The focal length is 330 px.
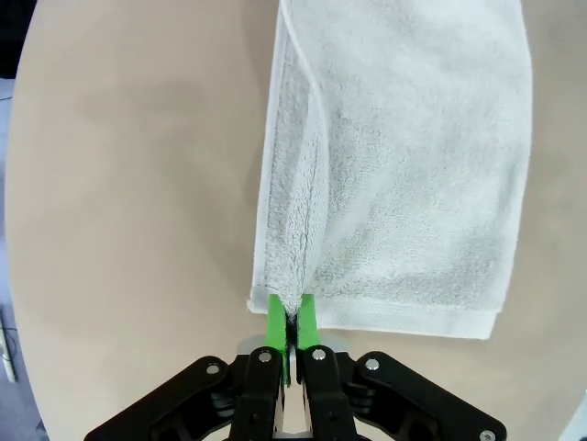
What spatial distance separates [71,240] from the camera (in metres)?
0.203

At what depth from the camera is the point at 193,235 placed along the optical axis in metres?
0.201

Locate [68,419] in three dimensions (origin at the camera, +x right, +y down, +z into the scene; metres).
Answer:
(-0.226, 0.194, 0.241)

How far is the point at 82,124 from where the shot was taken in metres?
0.186

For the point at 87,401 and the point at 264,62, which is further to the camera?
the point at 87,401

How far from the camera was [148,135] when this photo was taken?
188mm

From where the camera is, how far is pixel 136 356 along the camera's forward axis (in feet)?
0.723

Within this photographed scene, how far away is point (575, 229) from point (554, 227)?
0.092ft

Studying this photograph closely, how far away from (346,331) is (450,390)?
0.120 m

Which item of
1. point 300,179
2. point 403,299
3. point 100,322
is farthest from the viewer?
point 100,322

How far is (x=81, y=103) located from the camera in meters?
0.183

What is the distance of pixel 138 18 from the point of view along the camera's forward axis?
0.564 feet

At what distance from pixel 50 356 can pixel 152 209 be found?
0.181 metres

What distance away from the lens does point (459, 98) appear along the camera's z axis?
6.50 inches

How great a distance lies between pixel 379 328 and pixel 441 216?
7.5 centimetres

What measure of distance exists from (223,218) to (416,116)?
127mm

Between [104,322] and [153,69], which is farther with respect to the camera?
[104,322]

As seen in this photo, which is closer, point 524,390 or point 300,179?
point 300,179

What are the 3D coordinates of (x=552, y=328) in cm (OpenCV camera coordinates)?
(22.4, 8.7, 21.5)

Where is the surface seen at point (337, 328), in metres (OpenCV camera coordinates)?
(0.026, 0.059, 0.186)

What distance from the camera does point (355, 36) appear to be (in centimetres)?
15.8

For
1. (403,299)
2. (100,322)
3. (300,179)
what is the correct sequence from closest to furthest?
(300,179), (403,299), (100,322)

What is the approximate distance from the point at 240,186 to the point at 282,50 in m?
0.081
